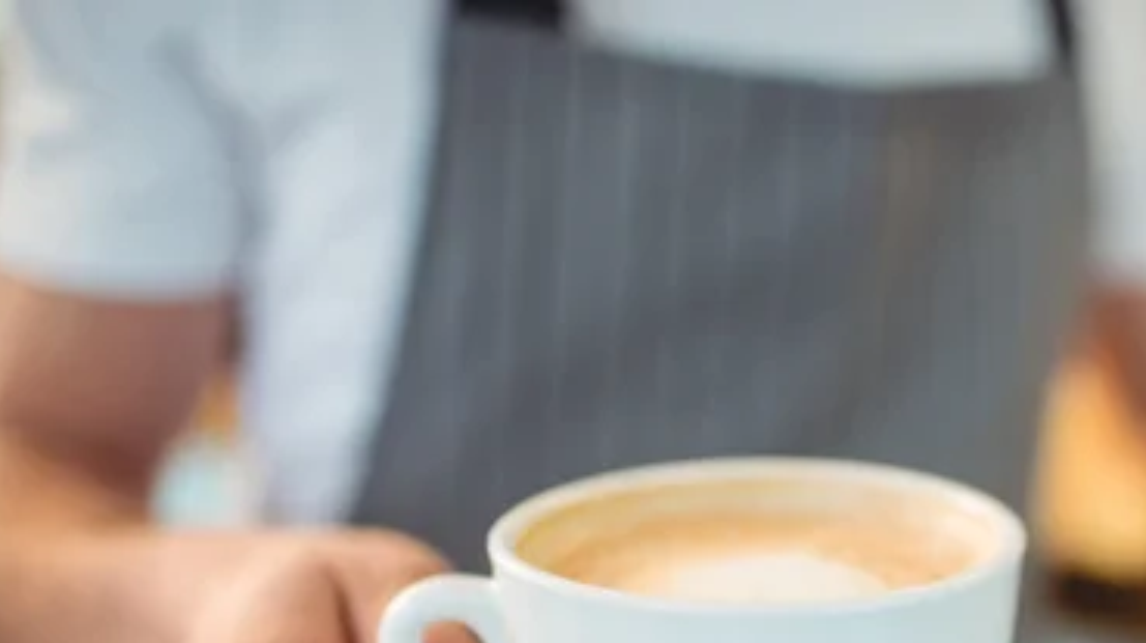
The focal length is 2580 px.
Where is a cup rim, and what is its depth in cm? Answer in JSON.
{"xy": [756, 470], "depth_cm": 54.7}
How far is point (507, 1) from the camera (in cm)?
63.2
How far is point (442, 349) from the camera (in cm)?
65.2
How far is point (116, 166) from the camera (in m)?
0.626
